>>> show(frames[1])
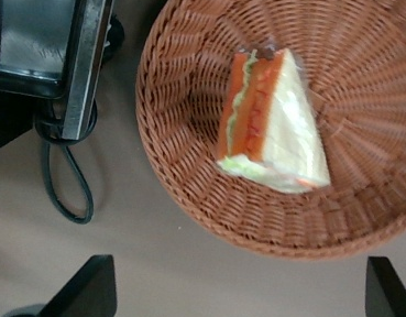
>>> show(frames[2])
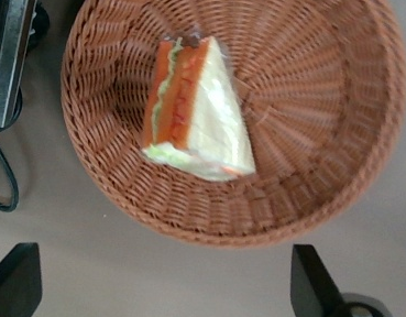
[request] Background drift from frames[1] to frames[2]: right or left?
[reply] Left
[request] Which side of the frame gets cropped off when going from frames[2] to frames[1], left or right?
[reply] Right
